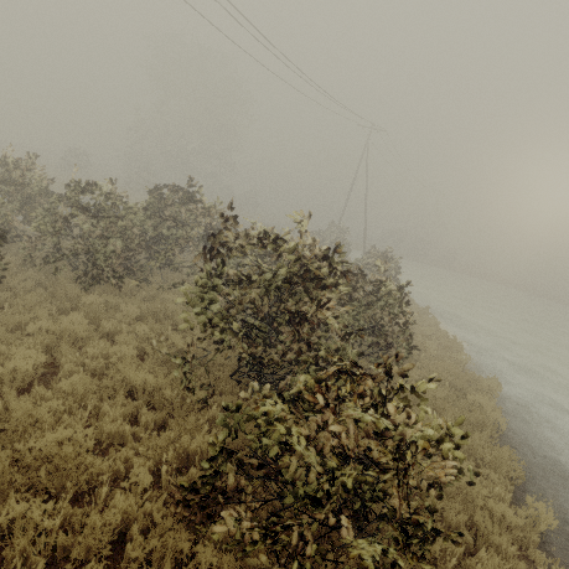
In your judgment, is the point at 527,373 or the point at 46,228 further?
the point at 527,373

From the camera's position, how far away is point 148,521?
15.7 ft

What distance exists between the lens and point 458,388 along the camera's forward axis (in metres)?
11.1

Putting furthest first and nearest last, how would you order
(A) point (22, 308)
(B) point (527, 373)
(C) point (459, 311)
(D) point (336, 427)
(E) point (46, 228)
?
(C) point (459, 311)
(B) point (527, 373)
(E) point (46, 228)
(A) point (22, 308)
(D) point (336, 427)

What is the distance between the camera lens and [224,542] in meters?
4.74

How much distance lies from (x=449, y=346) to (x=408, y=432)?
1211cm

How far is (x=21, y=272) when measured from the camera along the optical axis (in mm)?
10607

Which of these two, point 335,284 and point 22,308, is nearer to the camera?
point 335,284

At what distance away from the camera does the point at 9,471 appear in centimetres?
470

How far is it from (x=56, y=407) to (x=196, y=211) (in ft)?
24.0

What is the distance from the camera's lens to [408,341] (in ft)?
31.8

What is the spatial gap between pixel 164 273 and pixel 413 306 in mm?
12434

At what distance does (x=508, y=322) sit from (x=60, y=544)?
29806mm

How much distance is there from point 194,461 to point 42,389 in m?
2.65

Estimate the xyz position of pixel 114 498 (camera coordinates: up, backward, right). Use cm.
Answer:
(-249, -484, -196)

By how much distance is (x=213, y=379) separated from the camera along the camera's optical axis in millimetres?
8050

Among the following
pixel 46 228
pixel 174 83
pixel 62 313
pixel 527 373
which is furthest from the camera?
pixel 174 83

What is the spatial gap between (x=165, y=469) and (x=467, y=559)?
4152 mm

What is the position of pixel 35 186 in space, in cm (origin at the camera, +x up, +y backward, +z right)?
(307, -1256, -768)

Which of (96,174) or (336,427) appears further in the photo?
(96,174)

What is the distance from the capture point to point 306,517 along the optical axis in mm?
3823

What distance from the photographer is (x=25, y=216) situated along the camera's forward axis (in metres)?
13.3
